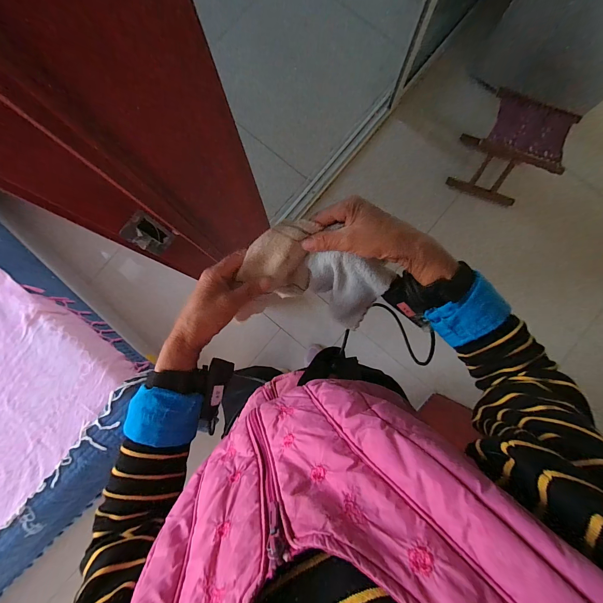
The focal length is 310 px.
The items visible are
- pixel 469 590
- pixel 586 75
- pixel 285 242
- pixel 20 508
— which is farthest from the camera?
pixel 586 75

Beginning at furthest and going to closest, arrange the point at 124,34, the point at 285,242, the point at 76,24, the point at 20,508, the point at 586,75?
1. the point at 586,75
2. the point at 20,508
3. the point at 285,242
4. the point at 124,34
5. the point at 76,24

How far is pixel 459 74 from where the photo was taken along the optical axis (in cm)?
136.1

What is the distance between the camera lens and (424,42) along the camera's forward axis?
1414 mm

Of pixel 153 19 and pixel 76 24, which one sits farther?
pixel 153 19

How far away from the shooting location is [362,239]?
1.071 ft

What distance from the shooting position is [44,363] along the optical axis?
3.028 ft

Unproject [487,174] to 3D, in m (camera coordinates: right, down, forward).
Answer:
(0.803, -0.546, 1.333)

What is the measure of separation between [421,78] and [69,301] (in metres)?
1.742

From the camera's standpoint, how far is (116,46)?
0.779 feet

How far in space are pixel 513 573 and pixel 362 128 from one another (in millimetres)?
1570

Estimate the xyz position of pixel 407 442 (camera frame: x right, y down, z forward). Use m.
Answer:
(0.070, 0.093, 0.203)

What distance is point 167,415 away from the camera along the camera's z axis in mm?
319

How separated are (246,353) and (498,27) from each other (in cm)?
167.3

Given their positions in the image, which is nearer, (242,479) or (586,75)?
(242,479)

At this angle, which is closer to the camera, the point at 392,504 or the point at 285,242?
the point at 392,504

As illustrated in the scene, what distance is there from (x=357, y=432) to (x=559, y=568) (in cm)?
12.1

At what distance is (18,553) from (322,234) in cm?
131.7

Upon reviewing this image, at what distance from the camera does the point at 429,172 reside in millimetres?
1468

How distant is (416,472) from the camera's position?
0.182 metres

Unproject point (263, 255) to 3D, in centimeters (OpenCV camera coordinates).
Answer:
(-4.5, -5.4, 36.3)

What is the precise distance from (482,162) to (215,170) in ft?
4.258

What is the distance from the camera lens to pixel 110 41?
23.3 cm
